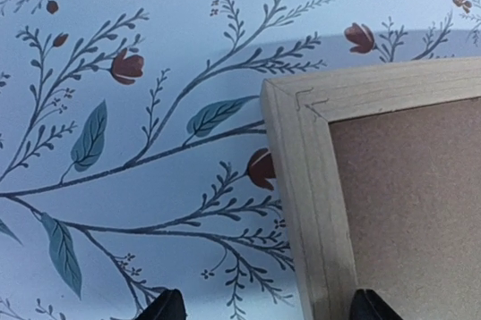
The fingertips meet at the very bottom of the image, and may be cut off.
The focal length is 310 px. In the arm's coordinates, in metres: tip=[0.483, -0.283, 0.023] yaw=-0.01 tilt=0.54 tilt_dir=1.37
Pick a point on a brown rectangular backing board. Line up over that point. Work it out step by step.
Brown rectangular backing board: pixel (448, 182)
Spot straight below the gripper: (262, 283)
Gap right in the image: about 0.080 m
Gap up in the image: about 0.040 m
Image right, in the arm's axes = (cos(yaw), sin(yaw)) = (cos(-0.01), sin(-0.01)) = (1.000, -0.010)
Image up, in the arm's axes = (-sin(yaw), cos(yaw)) = (0.010, 1.000)
Move = gap right * image right + gap up * image up = 0.080 * (1.000, -0.010) + 0.040 * (0.010, 1.000) = (0.080, 0.039) m
New position = tip + move = (0.483, -0.283) + (0.080, 0.039) = (0.563, -0.244) m
Length of the move = sqrt(0.080^2 + 0.039^2) = 0.089 m
Lined up before the move (within 0.02 m)? 0.089 >= 0.02, so no
